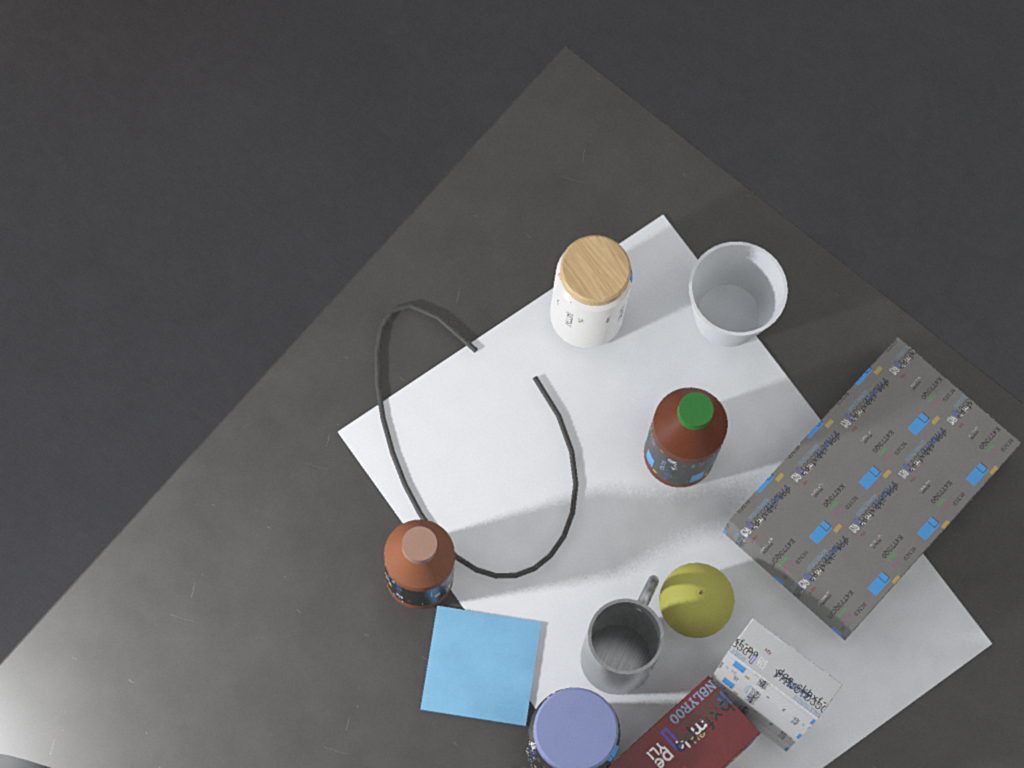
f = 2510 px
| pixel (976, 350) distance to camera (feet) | 11.0 |
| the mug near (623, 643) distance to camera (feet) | 7.4 |
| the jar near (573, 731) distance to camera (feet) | 7.0 |
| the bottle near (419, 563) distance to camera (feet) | 7.0 |
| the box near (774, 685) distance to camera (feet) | 6.8 |
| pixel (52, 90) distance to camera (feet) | 11.2 |
